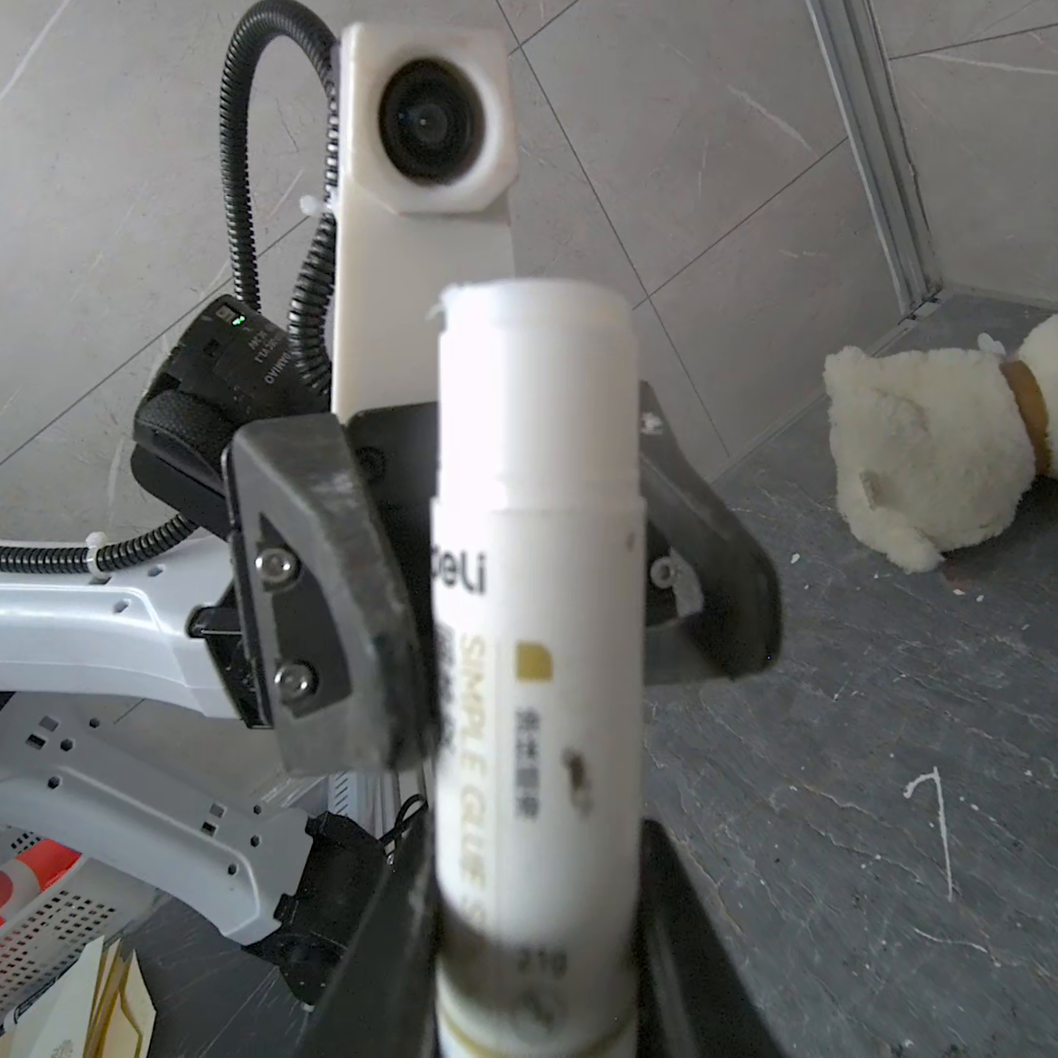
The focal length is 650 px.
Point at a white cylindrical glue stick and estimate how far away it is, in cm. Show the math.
Location: (536, 519)
Endpoints: (439, 668), (642, 668)
Size in the image = 642 − 439 = 203 px
Actual size ≈ 2.2 cm
Distance from the camera = focal length × actual size / size in the image = 650 × 2.2 / 203 = 7.0 cm
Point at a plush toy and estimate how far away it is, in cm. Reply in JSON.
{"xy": [952, 426], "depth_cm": 45.2}
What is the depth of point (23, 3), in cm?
49.4
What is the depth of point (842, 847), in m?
0.396
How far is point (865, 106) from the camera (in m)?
0.675
